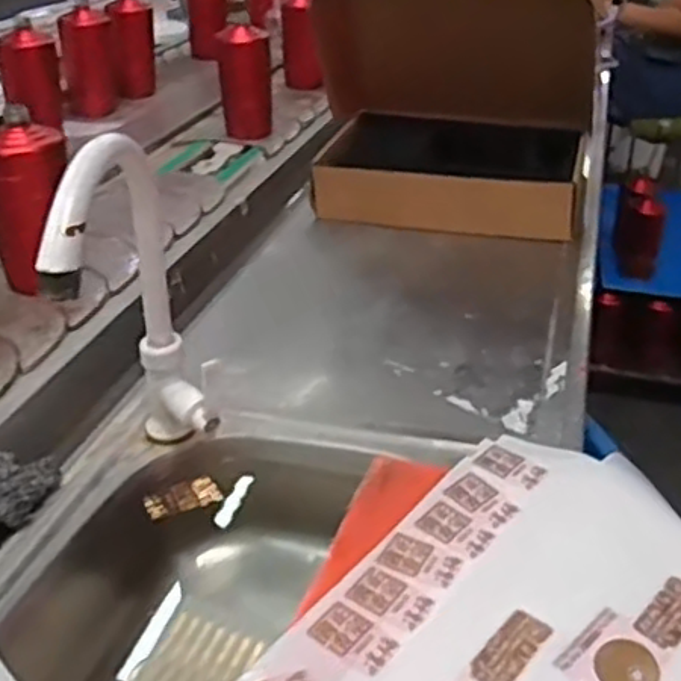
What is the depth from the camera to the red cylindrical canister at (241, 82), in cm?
136.0
